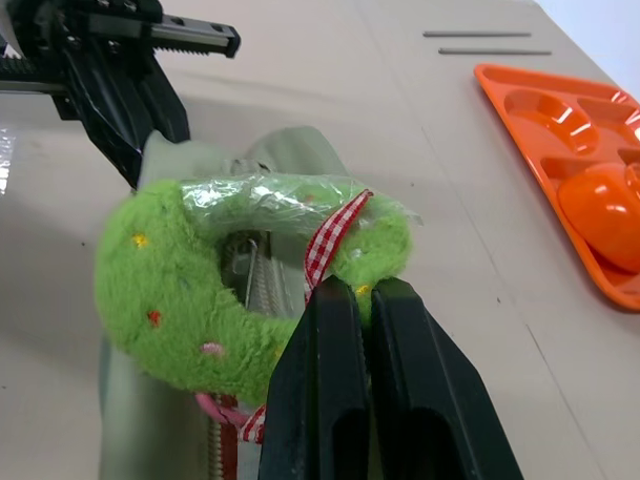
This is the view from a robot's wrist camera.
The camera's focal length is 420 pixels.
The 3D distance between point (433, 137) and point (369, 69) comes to 12.2cm.
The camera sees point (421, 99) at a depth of 47.2cm.
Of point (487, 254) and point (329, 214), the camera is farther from point (487, 254).
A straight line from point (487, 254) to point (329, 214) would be 28.1cm long.
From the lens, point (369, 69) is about 48.5cm away.
